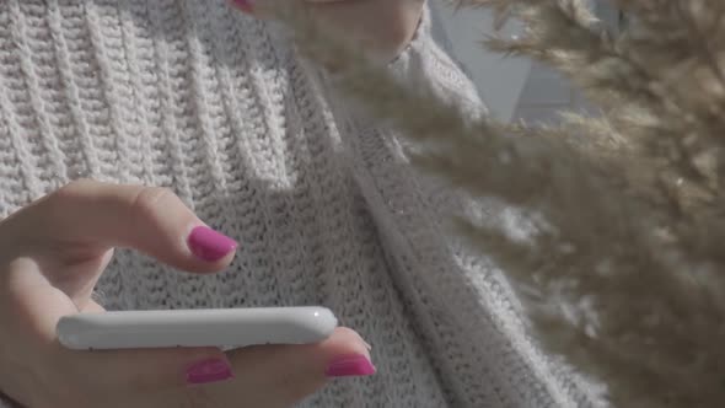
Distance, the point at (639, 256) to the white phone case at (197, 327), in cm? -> 18
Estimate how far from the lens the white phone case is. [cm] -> 42
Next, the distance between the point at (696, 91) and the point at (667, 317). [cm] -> 4
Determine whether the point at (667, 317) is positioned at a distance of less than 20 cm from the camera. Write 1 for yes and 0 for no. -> 0
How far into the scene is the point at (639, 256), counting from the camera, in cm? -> 26
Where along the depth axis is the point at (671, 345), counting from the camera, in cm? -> 27
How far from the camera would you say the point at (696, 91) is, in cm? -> 28
